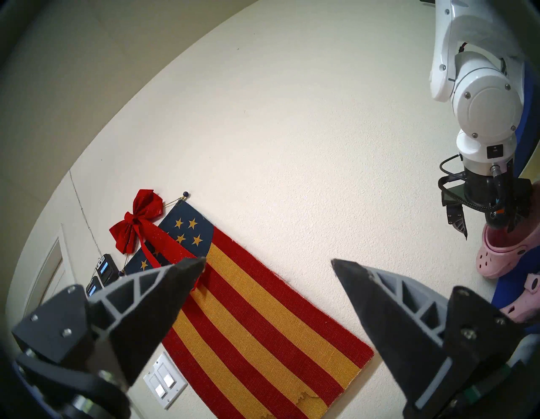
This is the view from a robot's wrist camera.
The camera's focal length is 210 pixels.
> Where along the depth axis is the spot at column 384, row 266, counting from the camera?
43.7 cm
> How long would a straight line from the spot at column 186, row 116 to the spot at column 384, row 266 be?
108.2 cm
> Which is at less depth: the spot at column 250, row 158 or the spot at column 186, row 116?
the spot at column 250, row 158
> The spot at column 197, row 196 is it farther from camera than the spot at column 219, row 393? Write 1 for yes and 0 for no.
1
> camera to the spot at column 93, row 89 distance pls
123.6 cm
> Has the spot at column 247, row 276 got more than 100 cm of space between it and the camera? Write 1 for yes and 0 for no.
0
